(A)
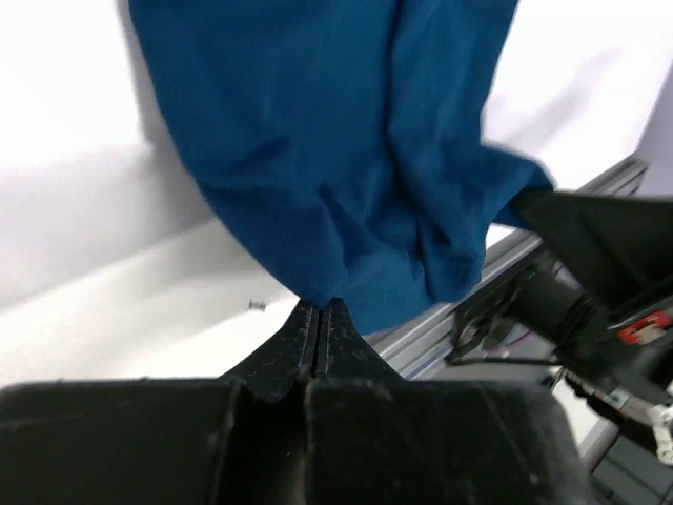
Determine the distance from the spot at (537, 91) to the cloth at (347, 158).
Roughly 184 mm
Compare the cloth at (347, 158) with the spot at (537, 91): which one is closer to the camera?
The cloth at (347, 158)
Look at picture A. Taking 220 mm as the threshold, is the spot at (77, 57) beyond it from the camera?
Nope
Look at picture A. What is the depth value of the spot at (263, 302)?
Roughly 217 mm
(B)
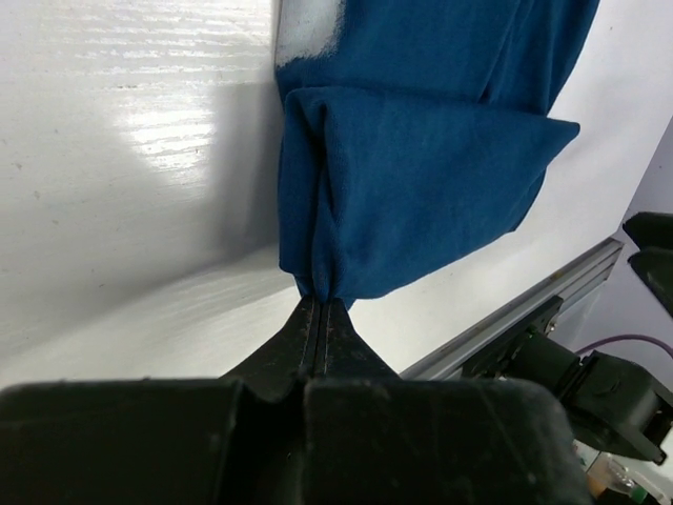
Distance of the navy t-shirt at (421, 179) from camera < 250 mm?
Yep
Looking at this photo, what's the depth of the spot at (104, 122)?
Roughly 111 mm
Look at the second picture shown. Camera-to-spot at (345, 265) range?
Roughly 150 mm
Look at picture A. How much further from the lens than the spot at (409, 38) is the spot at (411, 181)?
Roughly 28 mm
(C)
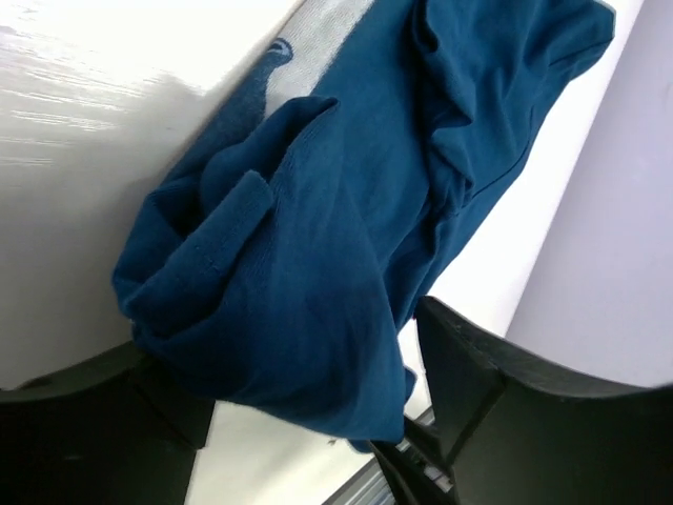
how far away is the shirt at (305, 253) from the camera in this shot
Roughly 109 mm
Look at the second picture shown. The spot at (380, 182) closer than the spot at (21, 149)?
Nope
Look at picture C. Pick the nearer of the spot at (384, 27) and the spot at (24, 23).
The spot at (24, 23)
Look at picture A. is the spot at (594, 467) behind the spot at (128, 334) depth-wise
Yep
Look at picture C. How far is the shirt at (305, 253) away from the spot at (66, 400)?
Roughly 62 mm
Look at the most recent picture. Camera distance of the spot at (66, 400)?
Roughly 60 mm
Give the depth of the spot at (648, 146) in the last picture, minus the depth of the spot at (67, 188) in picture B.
505 mm
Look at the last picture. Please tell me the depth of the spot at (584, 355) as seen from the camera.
Roughly 709 mm
